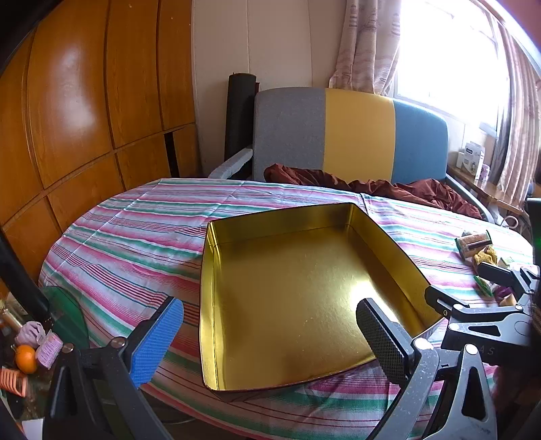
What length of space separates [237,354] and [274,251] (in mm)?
182

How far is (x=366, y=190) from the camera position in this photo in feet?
1.78

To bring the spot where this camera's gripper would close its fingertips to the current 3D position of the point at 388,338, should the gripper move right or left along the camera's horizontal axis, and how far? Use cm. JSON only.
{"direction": "right", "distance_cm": 5.2}

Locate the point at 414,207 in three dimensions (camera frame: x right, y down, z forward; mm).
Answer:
(407, -81, 473)

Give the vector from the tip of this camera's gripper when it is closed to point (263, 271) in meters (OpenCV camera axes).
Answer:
(-0.008, 0.017, 0.178)

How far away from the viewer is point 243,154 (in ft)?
3.17

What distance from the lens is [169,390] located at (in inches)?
6.29

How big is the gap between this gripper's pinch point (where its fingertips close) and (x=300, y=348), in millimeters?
123

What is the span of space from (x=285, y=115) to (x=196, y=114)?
70.0cm

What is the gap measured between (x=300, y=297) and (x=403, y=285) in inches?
6.19

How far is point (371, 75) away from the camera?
2.497 feet

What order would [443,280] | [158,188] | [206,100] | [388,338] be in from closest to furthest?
[388,338] < [443,280] < [158,188] < [206,100]

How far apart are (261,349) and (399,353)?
0.18 meters

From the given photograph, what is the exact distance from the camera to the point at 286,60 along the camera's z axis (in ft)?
3.01

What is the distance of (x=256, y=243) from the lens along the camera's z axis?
0.36 metres

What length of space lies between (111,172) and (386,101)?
1.35 meters

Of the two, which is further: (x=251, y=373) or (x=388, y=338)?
(x=251, y=373)

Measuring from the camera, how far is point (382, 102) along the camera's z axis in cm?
78.5

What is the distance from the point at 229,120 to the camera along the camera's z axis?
1.05 meters

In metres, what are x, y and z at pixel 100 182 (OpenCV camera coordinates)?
(-0.680, -0.218, 0.612)

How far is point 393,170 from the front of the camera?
2.929 feet

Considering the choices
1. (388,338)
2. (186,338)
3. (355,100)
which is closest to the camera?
(388,338)

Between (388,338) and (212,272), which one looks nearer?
(388,338)

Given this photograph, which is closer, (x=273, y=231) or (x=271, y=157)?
(x=273, y=231)

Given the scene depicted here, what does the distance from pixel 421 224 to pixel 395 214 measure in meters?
0.07

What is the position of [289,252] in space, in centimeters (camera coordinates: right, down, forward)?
(3.3, 2.5, 34.1)

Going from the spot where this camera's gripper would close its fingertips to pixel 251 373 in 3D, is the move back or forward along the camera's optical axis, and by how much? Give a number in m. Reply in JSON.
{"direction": "forward", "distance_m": 0.054}
